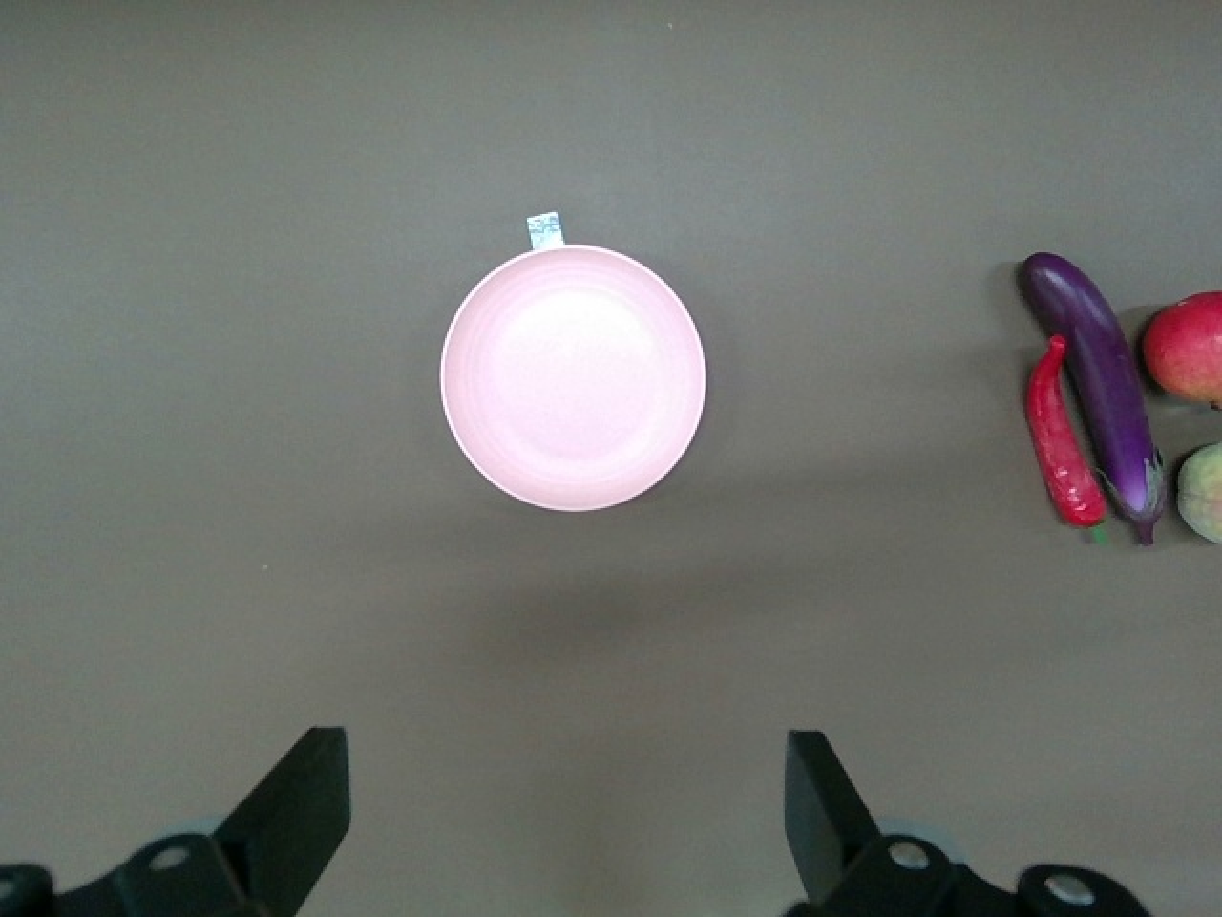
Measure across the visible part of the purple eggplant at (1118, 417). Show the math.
Physical size ≈ 22.1 cm
Endpoints: (1048, 252), (1159, 514)
Size in pixels = √((1159 − 1048)² + (514 − 252)²) = 285 px
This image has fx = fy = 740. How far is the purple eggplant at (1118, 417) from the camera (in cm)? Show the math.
Depth = focal length × physical size ÷ size in pixels = 740 × 22.1 ÷ 285 = 57.4 cm
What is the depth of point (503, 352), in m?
0.569
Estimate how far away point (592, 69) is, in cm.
54.4
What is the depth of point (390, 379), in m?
0.579
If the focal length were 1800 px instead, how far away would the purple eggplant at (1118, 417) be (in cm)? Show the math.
Depth = focal length × physical size ÷ size in pixels = 1800 × 22.1 ÷ 285 = 139.6 cm
